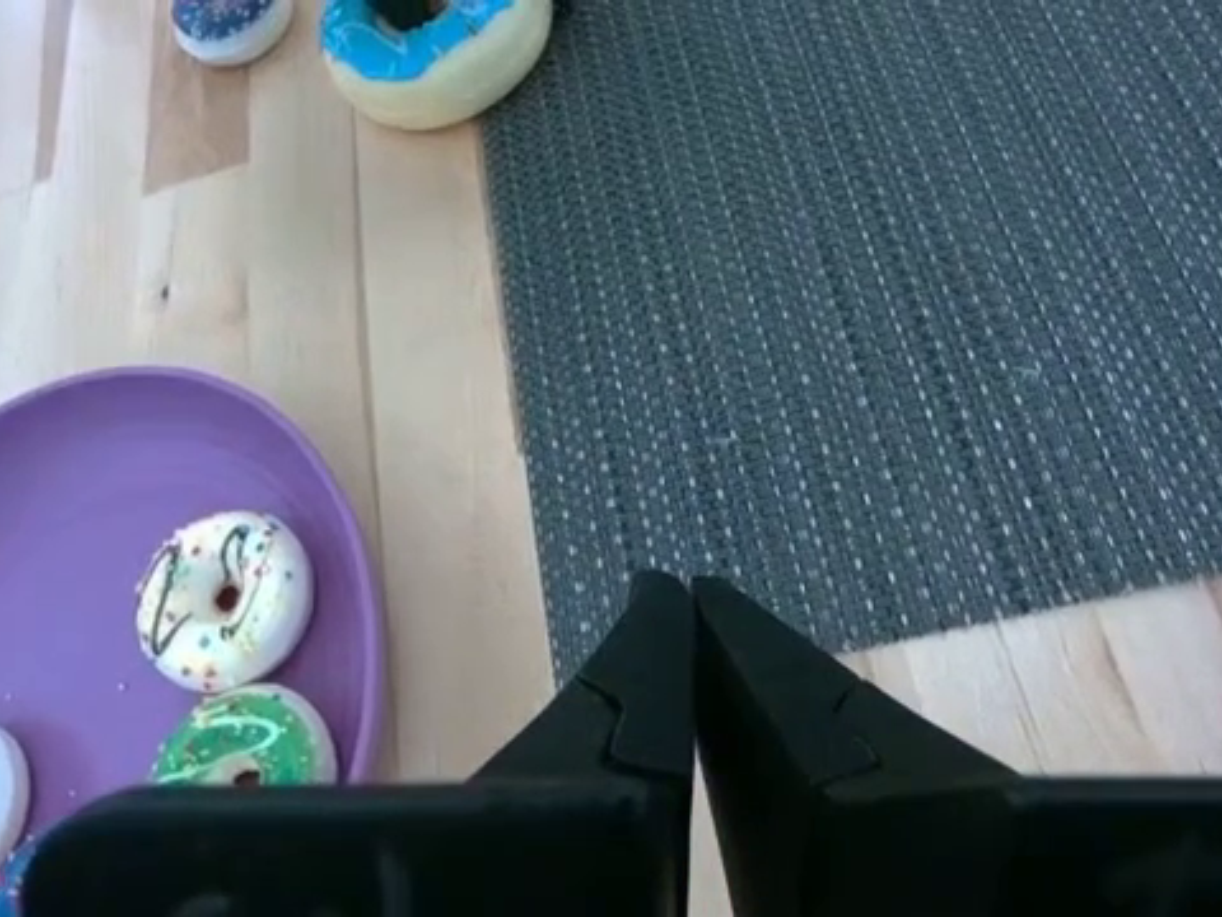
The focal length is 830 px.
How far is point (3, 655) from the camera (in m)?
0.24
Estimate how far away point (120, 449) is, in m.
0.25
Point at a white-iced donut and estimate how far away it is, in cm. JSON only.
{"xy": [225, 594], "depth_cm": 21.9}
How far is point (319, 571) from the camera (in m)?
0.23
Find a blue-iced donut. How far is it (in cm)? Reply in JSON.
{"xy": [428, 75], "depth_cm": 26.3}
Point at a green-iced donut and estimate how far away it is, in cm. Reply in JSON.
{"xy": [253, 739], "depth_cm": 19.7}
